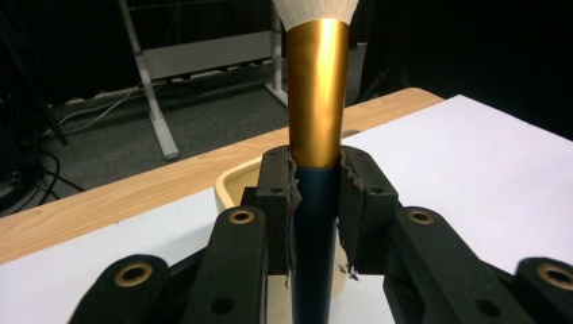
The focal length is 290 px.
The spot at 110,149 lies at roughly 1.47 meters from the camera.
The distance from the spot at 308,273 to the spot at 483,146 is 0.43 meters.
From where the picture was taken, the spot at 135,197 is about 0.37 meters away.
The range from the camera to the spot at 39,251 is 0.29 meters.
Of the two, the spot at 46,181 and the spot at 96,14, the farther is the spot at 96,14.
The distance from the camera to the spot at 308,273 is 0.10 meters.
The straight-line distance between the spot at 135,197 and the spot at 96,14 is 1.79 meters.
